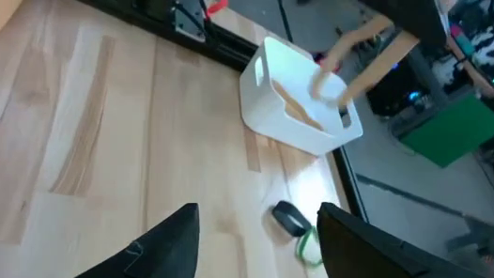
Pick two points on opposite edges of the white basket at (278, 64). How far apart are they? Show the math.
Real span ≈ 21.2 cm
Edge pixels: (244, 72), (355, 138)
Apparent span = √((355 - 244)² + (138 - 72)²) = 129 px
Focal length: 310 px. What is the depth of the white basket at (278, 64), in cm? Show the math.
Distance from the camera = focal length × real span / apparent span = 310 × 21.2 / 129 = 50.9 cm
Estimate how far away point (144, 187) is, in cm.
32.3
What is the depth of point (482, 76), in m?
2.594
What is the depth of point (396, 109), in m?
3.046
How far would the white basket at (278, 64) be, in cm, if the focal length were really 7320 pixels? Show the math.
Distance from the camera = focal length × real span / apparent span = 7320 × 21.2 / 129 = 1203.0 cm
